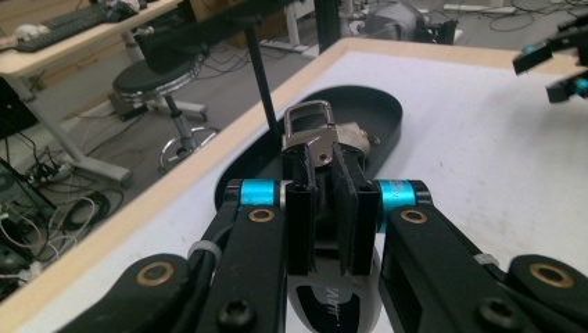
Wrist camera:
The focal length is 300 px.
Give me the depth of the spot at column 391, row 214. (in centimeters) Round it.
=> Somewhere near 7 cm.
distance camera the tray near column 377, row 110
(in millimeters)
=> It's 447 mm away.
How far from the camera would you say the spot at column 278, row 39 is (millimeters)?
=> Its depth is about 2456 mm.
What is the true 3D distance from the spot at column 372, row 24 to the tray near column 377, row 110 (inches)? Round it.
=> About 64 in, straight-line.
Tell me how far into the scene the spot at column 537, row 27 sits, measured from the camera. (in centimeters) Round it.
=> It's roughly 204 cm from the lens.
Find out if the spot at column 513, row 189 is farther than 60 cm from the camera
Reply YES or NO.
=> NO
